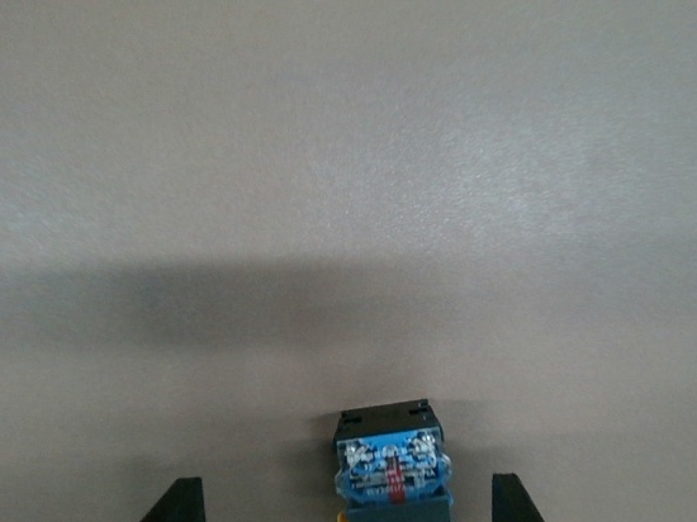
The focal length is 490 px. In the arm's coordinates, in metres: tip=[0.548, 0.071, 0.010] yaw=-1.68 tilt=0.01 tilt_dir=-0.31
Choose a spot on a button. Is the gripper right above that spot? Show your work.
Button: pixel (392, 489)
Going straight down, the gripper lands at: (348, 484)
Error right in the picture ≈ 0.014 m
Error up in the picture ≈ 0.008 m
Picture right, in the arm's axes = (cos(yaw), sin(yaw)) = (cos(-1.68), sin(-1.68)) = (-0.109, -0.994)
Picture up, in the arm's axes = (-sin(yaw), cos(yaw)) = (0.994, -0.109)
Move = error right × picture right + error up × picture up = 0.014 × (-0.109, -0.994) + 0.008 × (0.994, -0.109) = (0.006, -0.015) m
Target = tip + move = (0.548, 0.071) + (0.006, -0.015) = (0.554, 0.056) m
Length of the move = √(0.006² + (-0.015)²) = 0.016 m
Lined up (within 0.02 m)? 0.016 < 0.02, so yes
